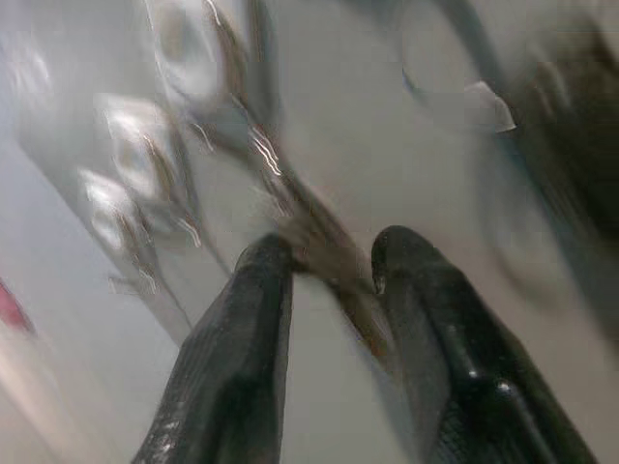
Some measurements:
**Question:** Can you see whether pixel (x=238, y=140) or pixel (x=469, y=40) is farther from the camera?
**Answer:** Between pixel (x=469, y=40) and pixel (x=238, y=140), the one that lies farther from the camera is pixel (x=238, y=140).

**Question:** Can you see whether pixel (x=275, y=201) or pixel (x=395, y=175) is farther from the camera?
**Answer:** Between pixel (x=395, y=175) and pixel (x=275, y=201), the one that lies farther from the camera is pixel (x=275, y=201).

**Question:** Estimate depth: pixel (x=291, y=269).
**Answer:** From where the picture was taken, pixel (x=291, y=269) is about 9.5 cm away.

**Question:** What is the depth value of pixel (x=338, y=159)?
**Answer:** Pixel (x=338, y=159) lies at roughly 10.6 cm from the camera.

